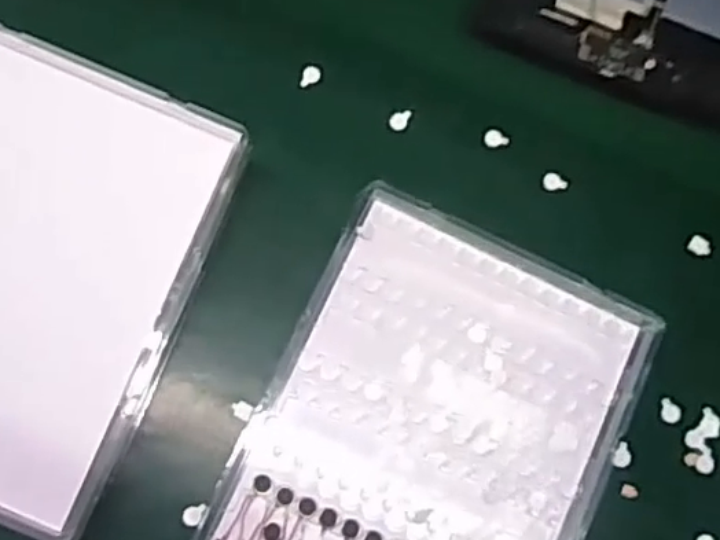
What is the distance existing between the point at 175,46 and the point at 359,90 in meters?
0.103

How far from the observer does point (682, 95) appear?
0.479 meters

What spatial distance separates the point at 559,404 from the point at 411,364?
7.8cm

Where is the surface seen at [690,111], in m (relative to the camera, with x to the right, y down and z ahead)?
(0.177, -0.085, 0.481)

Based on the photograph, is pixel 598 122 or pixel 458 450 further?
pixel 598 122

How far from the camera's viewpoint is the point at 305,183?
0.436 m

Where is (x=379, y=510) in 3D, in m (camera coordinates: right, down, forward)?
(0.009, 0.118, 0.405)

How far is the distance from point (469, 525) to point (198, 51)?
0.282 meters

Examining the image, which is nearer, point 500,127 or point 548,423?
point 548,423

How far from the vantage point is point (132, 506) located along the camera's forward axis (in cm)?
39.2

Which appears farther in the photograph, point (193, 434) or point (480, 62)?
point (480, 62)

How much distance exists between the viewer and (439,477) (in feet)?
1.357

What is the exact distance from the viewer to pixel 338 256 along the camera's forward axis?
428 mm

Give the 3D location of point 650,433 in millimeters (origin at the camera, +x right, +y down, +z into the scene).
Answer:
(148, 85, 447)

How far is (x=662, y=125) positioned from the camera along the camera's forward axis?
479mm

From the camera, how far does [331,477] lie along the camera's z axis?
40.6 centimetres

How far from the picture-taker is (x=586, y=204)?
469 millimetres

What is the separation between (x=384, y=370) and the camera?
0.420 m

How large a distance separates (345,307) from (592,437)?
140 mm

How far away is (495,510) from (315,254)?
15.5 cm

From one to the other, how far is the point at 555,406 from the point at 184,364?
18.9 cm
